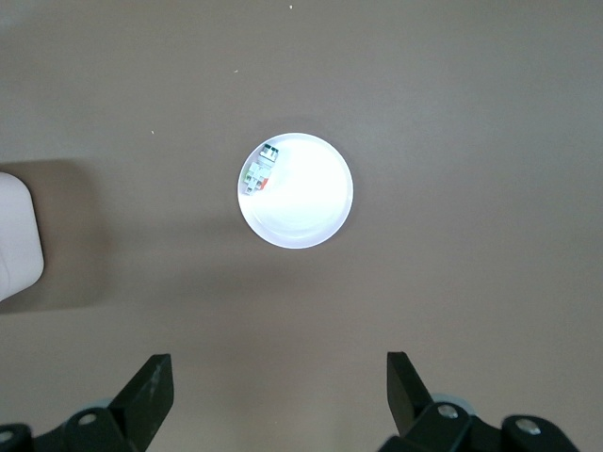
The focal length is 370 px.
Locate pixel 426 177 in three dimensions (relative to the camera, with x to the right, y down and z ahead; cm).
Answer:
(19.9, -8.1, 59.0)

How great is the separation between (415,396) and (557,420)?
737mm

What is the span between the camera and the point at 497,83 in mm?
566

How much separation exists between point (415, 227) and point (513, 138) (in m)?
0.208

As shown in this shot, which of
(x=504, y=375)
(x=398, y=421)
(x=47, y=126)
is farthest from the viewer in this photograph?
(x=504, y=375)

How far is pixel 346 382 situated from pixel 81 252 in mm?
514

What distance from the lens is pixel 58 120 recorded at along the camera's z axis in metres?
0.591

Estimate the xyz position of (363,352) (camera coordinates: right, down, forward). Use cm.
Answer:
(10.4, 21.9, 63.6)

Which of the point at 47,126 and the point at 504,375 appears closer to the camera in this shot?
the point at 47,126

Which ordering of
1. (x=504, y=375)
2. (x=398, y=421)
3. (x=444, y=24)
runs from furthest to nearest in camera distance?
(x=504, y=375)
(x=444, y=24)
(x=398, y=421)

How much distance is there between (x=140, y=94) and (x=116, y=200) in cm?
17.8

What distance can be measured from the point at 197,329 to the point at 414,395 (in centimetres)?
58.1

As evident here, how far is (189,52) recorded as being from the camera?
570 millimetres

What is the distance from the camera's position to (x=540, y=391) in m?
0.639

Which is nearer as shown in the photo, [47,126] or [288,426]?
[47,126]

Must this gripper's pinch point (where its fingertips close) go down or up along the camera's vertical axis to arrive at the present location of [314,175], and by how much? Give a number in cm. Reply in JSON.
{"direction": "up", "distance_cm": 14.4}

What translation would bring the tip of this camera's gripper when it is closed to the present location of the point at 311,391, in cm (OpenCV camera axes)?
(2.5, 23.3, 48.5)

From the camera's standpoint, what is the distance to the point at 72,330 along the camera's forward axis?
644 millimetres

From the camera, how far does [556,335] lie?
0.623m

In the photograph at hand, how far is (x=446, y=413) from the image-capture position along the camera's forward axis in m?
0.102

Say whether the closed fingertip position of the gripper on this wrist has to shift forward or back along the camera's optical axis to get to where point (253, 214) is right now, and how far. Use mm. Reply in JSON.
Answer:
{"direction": "forward", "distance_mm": 434}

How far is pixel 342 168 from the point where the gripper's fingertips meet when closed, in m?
0.453

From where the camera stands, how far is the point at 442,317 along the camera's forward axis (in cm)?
62.3

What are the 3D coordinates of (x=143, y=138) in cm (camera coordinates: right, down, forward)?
(-26.1, -14.5, 59.2)

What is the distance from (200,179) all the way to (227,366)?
0.332 metres

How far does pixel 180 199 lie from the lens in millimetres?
605
